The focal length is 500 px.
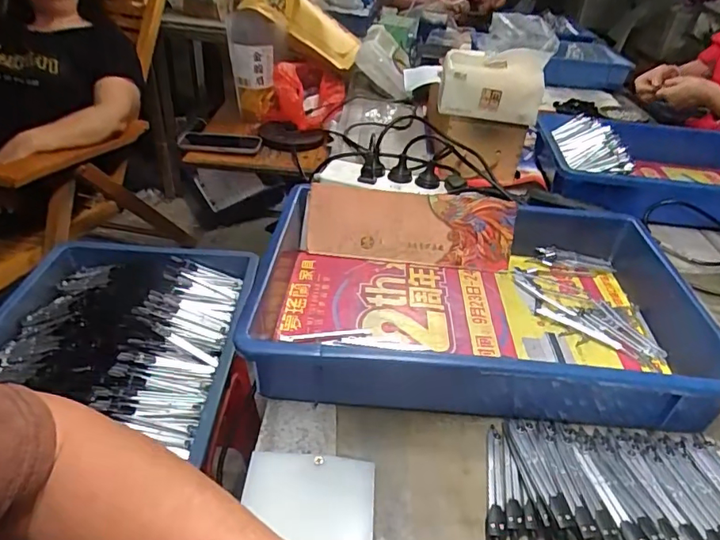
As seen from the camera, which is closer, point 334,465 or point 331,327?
point 334,465

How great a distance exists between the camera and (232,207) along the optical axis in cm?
174.3

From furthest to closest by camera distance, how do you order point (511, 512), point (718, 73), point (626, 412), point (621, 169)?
1. point (718, 73)
2. point (621, 169)
3. point (626, 412)
4. point (511, 512)

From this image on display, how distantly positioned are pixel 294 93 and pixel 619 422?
828 mm

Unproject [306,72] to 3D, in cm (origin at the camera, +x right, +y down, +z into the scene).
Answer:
(-11.0, -41.0, 105.3)

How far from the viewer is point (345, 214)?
590mm

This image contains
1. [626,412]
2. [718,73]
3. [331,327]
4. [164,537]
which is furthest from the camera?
[718,73]

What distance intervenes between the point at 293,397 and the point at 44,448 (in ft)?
0.620

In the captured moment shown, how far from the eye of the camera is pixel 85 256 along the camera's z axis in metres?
0.715

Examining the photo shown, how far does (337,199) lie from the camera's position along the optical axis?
0.595m

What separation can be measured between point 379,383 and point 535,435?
0.135m

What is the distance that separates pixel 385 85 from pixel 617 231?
667mm

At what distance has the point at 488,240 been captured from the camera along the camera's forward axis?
1.924 feet

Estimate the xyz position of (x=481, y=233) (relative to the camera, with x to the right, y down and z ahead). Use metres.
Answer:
(0.143, -0.043, 0.584)

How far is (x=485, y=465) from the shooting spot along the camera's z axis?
39.4 cm

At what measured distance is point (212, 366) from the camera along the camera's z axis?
62.5 centimetres

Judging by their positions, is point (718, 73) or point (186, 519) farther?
point (718, 73)

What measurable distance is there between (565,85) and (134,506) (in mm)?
1298

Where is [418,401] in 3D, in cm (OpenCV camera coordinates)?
(5.0, 11.1, 42.2)

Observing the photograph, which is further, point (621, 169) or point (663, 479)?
point (621, 169)

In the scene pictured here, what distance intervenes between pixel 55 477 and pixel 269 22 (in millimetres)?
1001

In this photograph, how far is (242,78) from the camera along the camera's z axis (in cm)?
108.4

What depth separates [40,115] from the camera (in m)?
1.082
